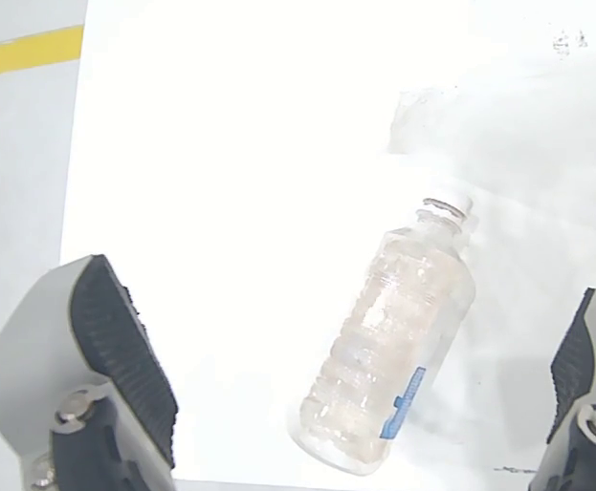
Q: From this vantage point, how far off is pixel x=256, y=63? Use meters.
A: 0.38 meters
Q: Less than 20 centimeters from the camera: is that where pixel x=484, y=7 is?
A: no
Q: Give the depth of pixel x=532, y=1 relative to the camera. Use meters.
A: 0.33 meters
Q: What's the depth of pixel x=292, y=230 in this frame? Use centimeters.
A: 35 centimeters
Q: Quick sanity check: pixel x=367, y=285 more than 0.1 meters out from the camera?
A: yes
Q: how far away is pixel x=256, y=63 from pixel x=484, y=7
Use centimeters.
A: 18 centimeters
